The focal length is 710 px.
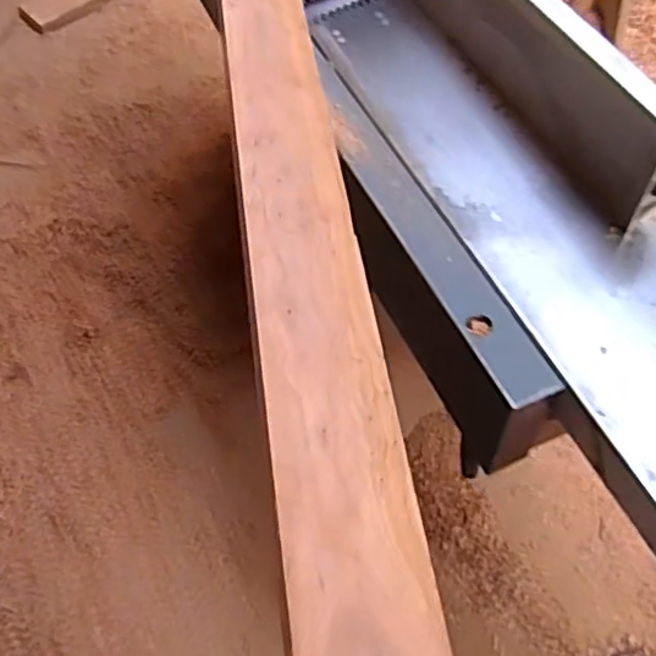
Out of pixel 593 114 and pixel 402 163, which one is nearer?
pixel 593 114

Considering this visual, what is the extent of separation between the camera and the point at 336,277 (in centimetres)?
63.2

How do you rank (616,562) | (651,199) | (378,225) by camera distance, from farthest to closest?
1. (616,562)
2. (378,225)
3. (651,199)

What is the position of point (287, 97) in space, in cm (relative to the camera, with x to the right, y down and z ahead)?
(-4.5, -25.1, 78.0)

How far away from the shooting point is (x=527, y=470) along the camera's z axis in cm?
156.4

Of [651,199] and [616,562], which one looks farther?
[616,562]

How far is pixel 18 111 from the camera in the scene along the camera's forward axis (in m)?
2.305

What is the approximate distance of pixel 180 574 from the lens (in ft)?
4.792

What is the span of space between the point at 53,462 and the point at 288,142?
1.165 metres

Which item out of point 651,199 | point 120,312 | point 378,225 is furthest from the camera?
point 120,312

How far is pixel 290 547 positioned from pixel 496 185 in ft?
1.954

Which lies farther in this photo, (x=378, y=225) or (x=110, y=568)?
(x=110, y=568)

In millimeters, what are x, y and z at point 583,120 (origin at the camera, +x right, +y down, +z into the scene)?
(311, -253, 881)

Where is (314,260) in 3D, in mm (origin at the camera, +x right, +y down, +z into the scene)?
(-13, -60, 646)

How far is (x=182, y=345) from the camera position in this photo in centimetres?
177.2

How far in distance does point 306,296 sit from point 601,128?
1.509ft

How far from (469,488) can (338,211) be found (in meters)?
0.998

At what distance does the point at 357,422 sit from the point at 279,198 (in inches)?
9.89

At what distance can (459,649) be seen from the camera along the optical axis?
53.83 inches

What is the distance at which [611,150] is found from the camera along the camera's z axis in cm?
83.7

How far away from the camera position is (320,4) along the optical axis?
115.1cm

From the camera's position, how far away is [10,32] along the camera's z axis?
2.487m

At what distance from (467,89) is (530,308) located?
1.225 feet
